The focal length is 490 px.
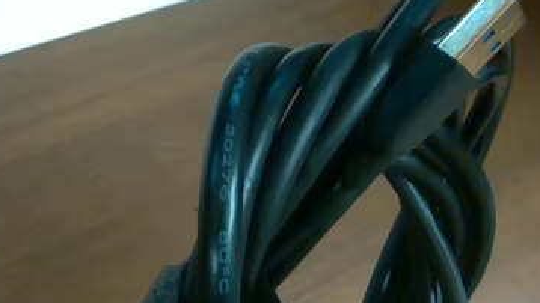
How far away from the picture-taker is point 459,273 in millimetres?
145

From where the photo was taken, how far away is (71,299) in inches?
16.37

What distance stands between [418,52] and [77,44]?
1.830 feet

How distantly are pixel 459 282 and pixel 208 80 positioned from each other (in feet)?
1.578

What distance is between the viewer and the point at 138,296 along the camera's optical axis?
42.8 centimetres

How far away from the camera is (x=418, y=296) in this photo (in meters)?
0.135

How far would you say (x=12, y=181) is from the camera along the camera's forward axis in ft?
1.521

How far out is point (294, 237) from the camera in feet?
0.342

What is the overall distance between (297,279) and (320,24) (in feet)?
1.196

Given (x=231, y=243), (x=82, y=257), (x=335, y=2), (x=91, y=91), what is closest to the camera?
(x=231, y=243)

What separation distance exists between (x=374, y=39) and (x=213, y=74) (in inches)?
19.68

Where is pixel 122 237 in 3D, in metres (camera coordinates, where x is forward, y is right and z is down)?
(0.455, -0.139, 0.081)

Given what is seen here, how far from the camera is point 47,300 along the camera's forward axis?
41.1 centimetres

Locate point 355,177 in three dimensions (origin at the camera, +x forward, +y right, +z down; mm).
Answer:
(105, 17, 5)

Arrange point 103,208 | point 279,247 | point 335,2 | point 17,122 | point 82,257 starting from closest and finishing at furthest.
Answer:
point 279,247 → point 82,257 → point 103,208 → point 17,122 → point 335,2

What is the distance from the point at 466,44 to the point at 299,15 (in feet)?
1.983

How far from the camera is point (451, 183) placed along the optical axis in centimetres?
13.5

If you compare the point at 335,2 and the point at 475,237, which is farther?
the point at 335,2

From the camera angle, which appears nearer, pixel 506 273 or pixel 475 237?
pixel 475 237

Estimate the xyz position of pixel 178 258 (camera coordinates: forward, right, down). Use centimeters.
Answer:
(45.4, -8.5, 9.9)

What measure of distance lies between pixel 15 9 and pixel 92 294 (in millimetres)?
325

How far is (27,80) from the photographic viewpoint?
0.534m

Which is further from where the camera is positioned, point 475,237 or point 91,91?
point 91,91
